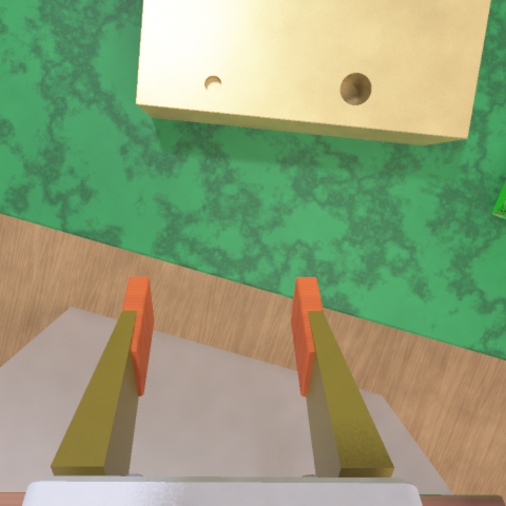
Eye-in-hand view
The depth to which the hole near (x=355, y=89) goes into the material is 3.0 centimetres.
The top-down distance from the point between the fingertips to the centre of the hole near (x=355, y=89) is 11.8 centimetres.
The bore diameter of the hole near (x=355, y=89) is 1.8 centimetres.
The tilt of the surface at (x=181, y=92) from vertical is 90 deg.
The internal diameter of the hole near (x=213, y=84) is 1.0 centimetres.
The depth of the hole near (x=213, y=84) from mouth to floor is 0.8 centimetres.
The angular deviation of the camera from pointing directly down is 9 deg.
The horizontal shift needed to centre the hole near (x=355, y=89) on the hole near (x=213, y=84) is 8.3 centimetres.
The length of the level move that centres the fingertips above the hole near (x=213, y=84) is 9.2 centimetres.
